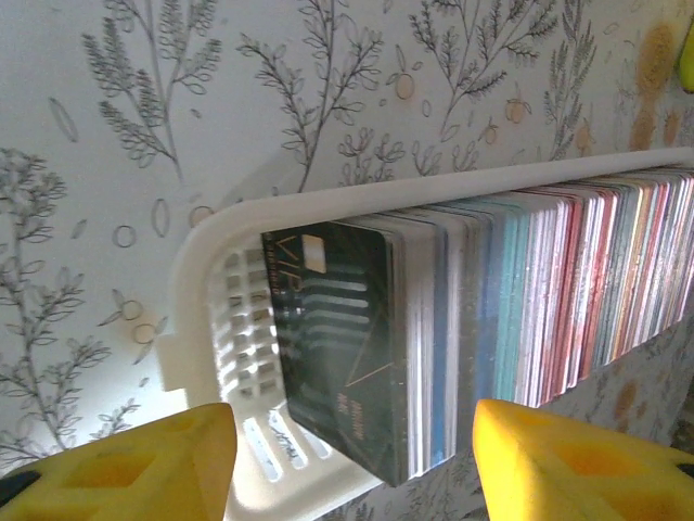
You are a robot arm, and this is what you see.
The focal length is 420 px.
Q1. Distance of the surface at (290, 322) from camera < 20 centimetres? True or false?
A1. true

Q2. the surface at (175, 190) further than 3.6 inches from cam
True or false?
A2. true

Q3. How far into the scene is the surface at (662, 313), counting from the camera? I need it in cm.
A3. 21.3 centimetres

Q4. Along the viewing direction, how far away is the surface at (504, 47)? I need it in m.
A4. 0.182 metres

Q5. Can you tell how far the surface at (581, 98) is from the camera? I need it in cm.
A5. 22.2 centimetres

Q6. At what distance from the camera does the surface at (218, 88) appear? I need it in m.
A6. 0.125 metres

